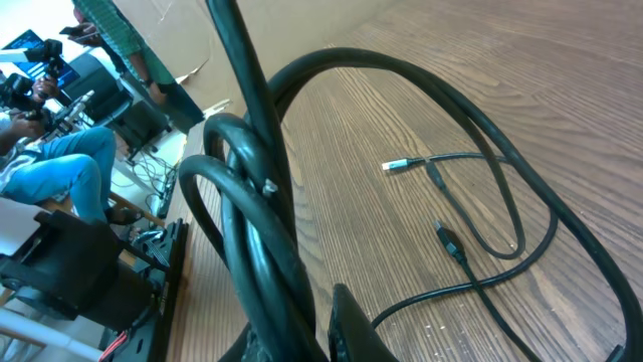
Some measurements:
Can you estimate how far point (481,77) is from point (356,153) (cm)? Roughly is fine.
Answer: around 19 centimeters
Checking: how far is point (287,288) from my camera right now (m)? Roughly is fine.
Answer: around 0.07 meters
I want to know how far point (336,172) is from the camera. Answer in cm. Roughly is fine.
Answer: around 44 centimeters
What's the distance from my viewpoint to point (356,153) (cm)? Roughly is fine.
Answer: around 45 centimeters
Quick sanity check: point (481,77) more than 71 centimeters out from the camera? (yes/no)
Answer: no
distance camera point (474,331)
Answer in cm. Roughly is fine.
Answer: around 24 centimeters
